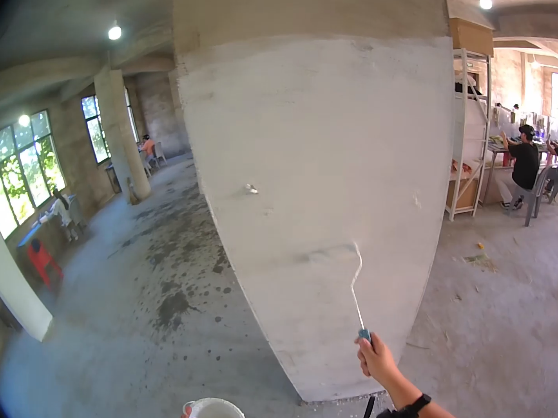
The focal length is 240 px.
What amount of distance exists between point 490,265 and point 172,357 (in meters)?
2.941

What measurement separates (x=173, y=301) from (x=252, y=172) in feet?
7.010

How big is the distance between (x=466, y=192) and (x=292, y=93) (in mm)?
2808

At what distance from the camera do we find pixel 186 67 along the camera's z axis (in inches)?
13.13

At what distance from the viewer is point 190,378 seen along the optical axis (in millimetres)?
1349

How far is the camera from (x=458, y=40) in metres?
1.403

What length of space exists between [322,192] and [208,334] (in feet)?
5.817

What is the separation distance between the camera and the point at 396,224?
0.474 m

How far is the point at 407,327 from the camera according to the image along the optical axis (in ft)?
2.182

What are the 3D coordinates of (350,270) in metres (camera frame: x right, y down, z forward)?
(0.164, 0.144, 0.537)

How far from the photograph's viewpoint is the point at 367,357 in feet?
1.230

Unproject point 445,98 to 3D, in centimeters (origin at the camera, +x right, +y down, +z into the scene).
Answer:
(30.1, -21.2, 33.5)

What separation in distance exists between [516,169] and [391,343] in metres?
2.862

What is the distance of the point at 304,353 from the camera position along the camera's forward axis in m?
0.730

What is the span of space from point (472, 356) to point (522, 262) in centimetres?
139.7

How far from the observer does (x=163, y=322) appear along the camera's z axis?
1854 millimetres

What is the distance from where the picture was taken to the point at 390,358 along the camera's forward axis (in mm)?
355

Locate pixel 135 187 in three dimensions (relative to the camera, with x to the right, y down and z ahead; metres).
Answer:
(-2.973, -0.454, 4.319)
